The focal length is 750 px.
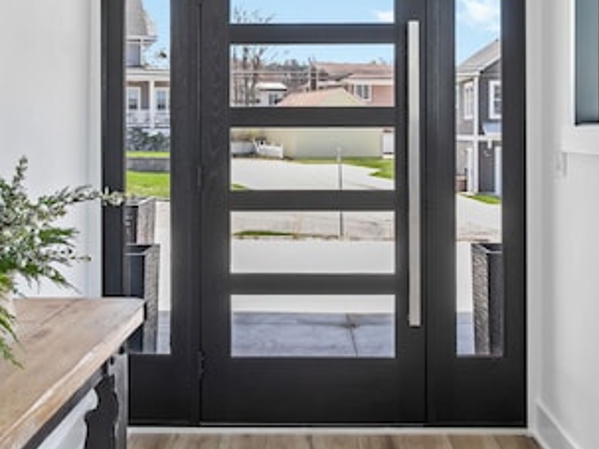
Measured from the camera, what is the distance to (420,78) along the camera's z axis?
10.1 ft

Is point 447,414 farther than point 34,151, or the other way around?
point 447,414

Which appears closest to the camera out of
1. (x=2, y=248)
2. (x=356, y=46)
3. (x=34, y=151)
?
(x=2, y=248)

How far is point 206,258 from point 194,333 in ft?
1.05

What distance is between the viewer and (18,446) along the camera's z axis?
4.08ft

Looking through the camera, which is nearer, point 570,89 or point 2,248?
point 2,248

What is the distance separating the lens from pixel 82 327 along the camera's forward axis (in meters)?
1.79

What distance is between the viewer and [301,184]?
3.14m

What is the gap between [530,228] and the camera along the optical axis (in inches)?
123

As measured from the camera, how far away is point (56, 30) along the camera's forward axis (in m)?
2.68

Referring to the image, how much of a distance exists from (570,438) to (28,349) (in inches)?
78.7

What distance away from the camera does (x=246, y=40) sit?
3.09 m

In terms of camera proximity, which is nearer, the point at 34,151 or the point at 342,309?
the point at 34,151

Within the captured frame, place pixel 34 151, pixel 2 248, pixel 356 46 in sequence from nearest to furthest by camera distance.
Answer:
pixel 2 248 → pixel 34 151 → pixel 356 46

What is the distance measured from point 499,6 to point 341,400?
1.77 metres

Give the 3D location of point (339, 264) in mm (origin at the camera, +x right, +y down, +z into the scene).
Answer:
(166, 163, 3173)

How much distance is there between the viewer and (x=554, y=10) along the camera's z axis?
2884 millimetres

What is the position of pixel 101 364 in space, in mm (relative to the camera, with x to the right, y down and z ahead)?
(-440, 310, 1691)

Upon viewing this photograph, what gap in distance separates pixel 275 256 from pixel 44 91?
115cm

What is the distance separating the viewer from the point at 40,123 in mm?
2546

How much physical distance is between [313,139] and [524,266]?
1025 millimetres

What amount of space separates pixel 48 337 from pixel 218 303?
1487 mm

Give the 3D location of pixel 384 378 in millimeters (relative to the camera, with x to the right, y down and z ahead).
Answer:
(355, 641, 3189)
